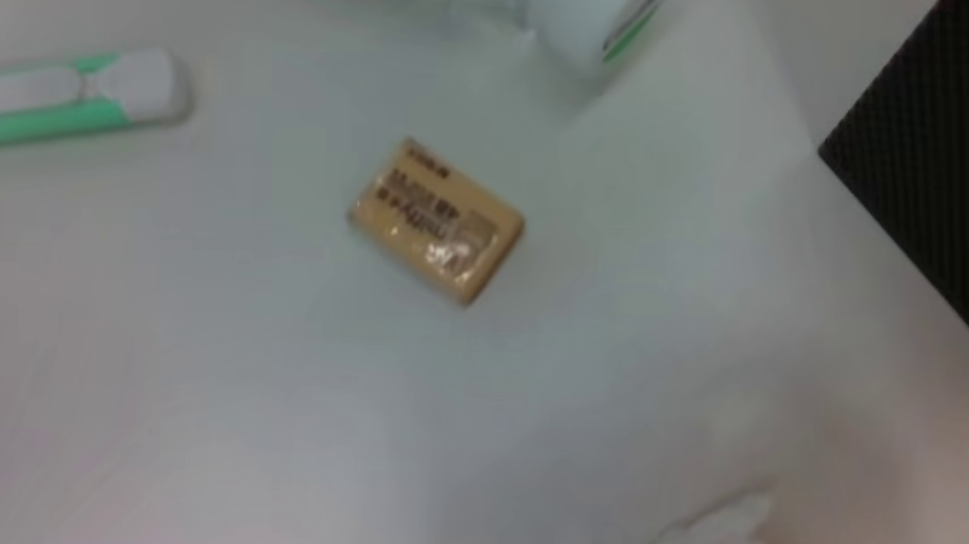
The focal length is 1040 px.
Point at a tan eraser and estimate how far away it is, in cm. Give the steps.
Location: (420, 209)
Endpoints: (379, 177), (498, 264)
Span in pixels = sqrt((498 - 379)**2 + (264 - 177)**2) = 147 px
Physical span ~ 3.2 cm
Depth = focal length * physical span / span in pixels = 1040 * 3.2 / 147 = 22.6 cm
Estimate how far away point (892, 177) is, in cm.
21.1
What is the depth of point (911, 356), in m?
0.220
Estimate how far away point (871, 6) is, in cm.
24.3
